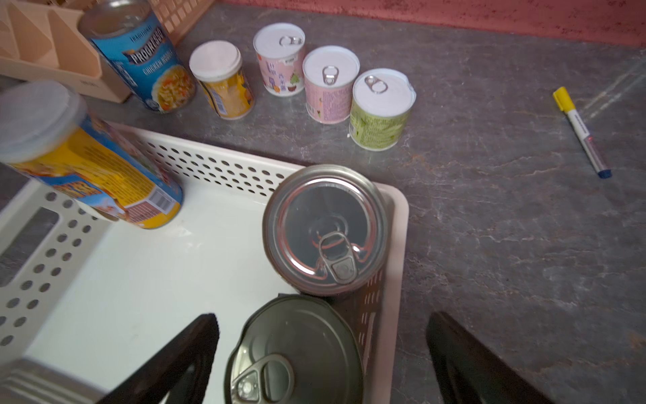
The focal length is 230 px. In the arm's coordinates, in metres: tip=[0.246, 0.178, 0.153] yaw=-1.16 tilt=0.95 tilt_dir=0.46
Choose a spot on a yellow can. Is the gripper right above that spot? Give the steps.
Yellow can: at (216, 59)
Spot straight below the gripper: (324, 327)
Error right in the image ≈ -0.142 m
Error up in the image ≈ 0.283 m
Image right, in the arm's axes = (cos(yaw), sin(yaw)) = (cos(-1.16), sin(-1.16)) = (0.399, -0.917)
Image up, in the arm's axes = (-sin(yaw), cos(yaw)) = (0.917, 0.399)
Move = error right × image right + error up × image up = -0.142 × (0.399, -0.917) + 0.283 × (0.917, 0.399) = (0.203, 0.243) m
Target = tip + move = (0.246, 0.178) + (0.203, 0.243) = (0.449, 0.421) m
Distance to move = √(0.203² + 0.243²) = 0.317 m
Lined up (within 0.02 m)? 0.317 ≥ 0.02, so no
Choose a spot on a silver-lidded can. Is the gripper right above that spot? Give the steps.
Silver-lidded can: at (326, 226)
Spot straight below the gripper: (324, 327)
Error right in the image ≈ 0.001 m
Error up in the image ≈ 0.056 m
Image right, in the arm's axes = (cos(yaw), sin(yaw)) = (cos(-1.16), sin(-1.16)) = (0.399, -0.917)
Image up, in the arm's axes = (-sin(yaw), cos(yaw)) = (0.917, 0.399)
Move = error right × image right + error up × image up = 0.001 × (0.399, -0.917) + 0.056 × (0.917, 0.399) = (0.052, 0.021) m
Target = tip + move = (0.246, 0.178) + (0.052, 0.021) = (0.298, 0.199) m
Distance to move = √(0.052² + 0.021²) = 0.056 m
Lined up (within 0.02 m)? 0.056 ≥ 0.02, so no
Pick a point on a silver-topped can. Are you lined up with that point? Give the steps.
Silver-topped can: at (330, 65)
Spot straight below the gripper: (324, 327)
Error right in the image ≈ 0.007 m
Error up in the image ≈ 0.286 m
Image right, in the arm's axes = (cos(yaw), sin(yaw)) = (cos(-1.16), sin(-1.16)) = (0.399, -0.917)
Image up, in the arm's axes = (-sin(yaw), cos(yaw)) = (0.917, 0.399)
Move = error right × image right + error up × image up = 0.007 × (0.399, -0.917) + 0.286 × (0.917, 0.399) = (0.265, 0.108) m
Target = tip + move = (0.246, 0.178) + (0.265, 0.108) = (0.511, 0.286) m
Distance to move = √(0.265² + 0.108²) = 0.286 m
Lined up (within 0.02 m)? 0.286 ≥ 0.02, so no
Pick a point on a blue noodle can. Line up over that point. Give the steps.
Blue noodle can: at (119, 26)
Spot straight below the gripper: (324, 327)
Error right in the image ≈ -0.246 m
Error up in the image ≈ 0.295 m
Image right, in the arm's axes = (cos(yaw), sin(yaw)) = (cos(-1.16), sin(-1.16)) = (0.399, -0.917)
Image up, in the arm's axes = (-sin(yaw), cos(yaw)) = (0.917, 0.399)
Move = error right × image right + error up × image up = -0.246 × (0.399, -0.917) + 0.295 × (0.917, 0.399) = (0.172, 0.343) m
Target = tip + move = (0.246, 0.178) + (0.172, 0.343) = (0.418, 0.521) m
Distance to move = √(0.172² + 0.343²) = 0.384 m
Lined up before the move (within 0.02 m)? 0.384 ≥ 0.02, so no
